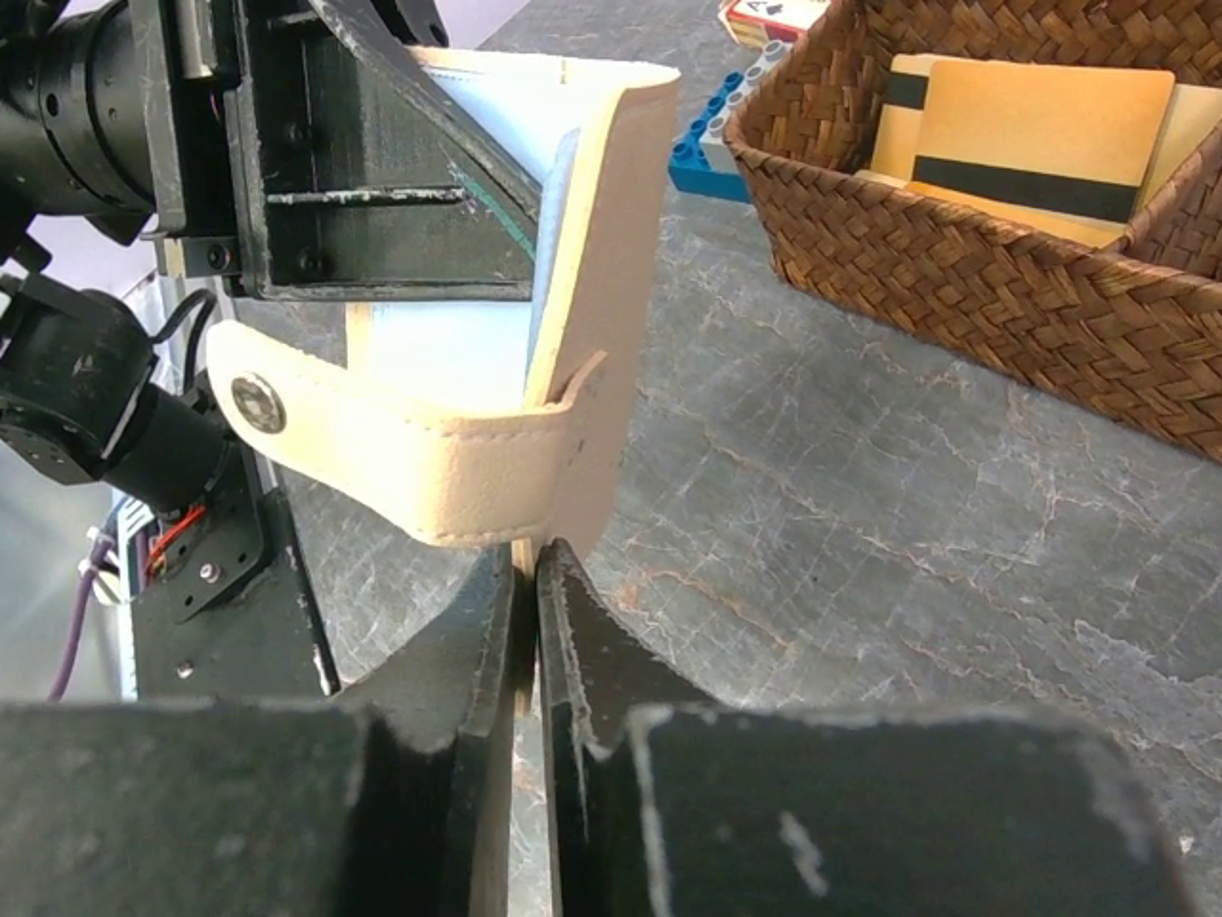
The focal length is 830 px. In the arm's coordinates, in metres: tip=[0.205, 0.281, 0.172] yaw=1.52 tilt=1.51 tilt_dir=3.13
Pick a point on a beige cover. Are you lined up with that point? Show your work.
Beige cover: at (482, 478)
Going straight down, the gripper lands at: (527, 553)
Gap right in the picture ≈ 0.015 m, ignoring height (the point only appears left of the landing spot because of the viewpoint)
Gap up in the picture ≈ -0.010 m, ignoring height (the point only appears above the landing spot because of the viewpoint)
Picture right, in the arm's axes = (cos(yaw), sin(yaw)) = (cos(1.52), sin(1.52)) = (0.051, 0.999)
Picture up, in the arm's axes = (-sin(yaw), cos(yaw)) = (-0.999, 0.051)
Move = gap right × picture right + gap up × picture up = 0.015 × (0.051, 0.999) + (-0.010) × (-0.999, 0.051) = (0.011, 0.014) m
Target = tip + move = (0.205, 0.281) + (0.011, 0.014) = (0.216, 0.295) m
Distance to move = √(0.011² + 0.014²) = 0.018 m
Lined up (within 0.02 m)? 0.018 < 0.02, so yes
